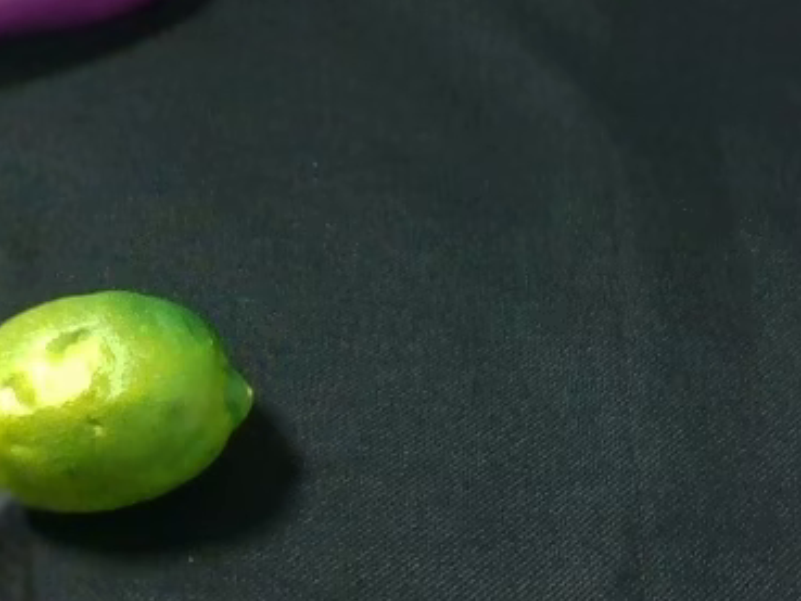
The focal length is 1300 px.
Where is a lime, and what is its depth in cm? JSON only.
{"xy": [94, 402], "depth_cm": 33.4}
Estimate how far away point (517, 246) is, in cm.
46.0
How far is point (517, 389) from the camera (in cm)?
41.5
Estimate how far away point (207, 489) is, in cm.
38.1
